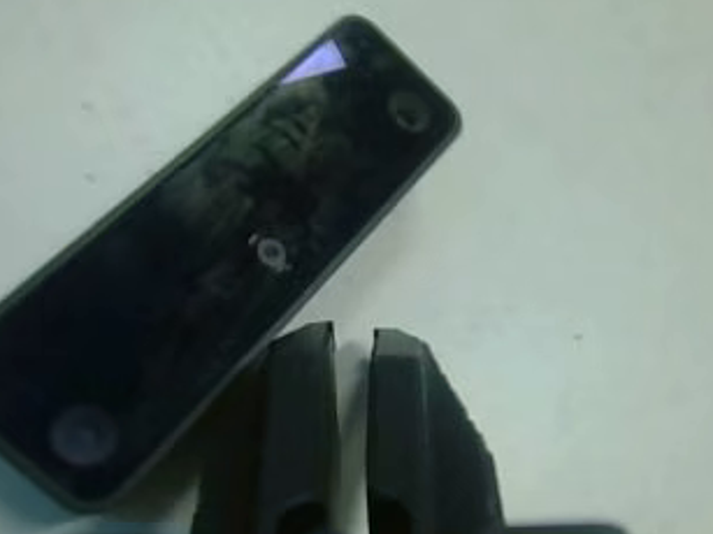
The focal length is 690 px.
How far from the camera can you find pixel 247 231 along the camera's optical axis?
104mm

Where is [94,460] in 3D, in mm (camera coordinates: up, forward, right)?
(-24, 84, -33)

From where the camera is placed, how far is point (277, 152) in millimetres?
111

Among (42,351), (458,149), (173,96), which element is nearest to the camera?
(42,351)

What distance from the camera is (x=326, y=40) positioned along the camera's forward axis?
4.80 inches

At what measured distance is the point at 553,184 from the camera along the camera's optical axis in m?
0.153

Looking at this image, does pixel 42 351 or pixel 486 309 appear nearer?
pixel 42 351

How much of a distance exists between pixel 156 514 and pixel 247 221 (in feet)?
0.150

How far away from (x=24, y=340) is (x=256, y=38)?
0.249 ft

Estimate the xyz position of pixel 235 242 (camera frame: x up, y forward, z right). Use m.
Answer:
(0.003, 0.102, -0.018)

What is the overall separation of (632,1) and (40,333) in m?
0.163

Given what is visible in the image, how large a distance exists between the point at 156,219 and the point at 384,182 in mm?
37

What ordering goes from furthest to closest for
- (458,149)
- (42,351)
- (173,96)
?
(458,149) → (173,96) → (42,351)

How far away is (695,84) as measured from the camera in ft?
0.597

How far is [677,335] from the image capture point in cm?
15.0

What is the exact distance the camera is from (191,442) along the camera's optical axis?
102 mm

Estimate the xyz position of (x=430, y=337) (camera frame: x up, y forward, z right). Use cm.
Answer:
(-1.3, 12.7, 1.4)

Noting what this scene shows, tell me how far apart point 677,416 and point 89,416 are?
117 mm

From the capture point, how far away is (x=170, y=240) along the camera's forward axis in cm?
9.9

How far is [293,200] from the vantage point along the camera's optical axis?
0.108 meters

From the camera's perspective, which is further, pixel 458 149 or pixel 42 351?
pixel 458 149

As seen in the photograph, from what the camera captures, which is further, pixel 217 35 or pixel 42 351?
pixel 217 35

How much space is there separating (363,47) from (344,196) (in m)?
0.029
